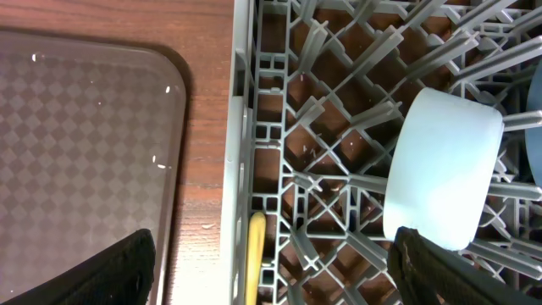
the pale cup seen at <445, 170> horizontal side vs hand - right
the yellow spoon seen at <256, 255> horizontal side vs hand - left
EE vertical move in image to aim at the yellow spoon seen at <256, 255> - down
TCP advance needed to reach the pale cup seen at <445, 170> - 7 cm
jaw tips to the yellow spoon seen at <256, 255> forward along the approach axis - 11 cm
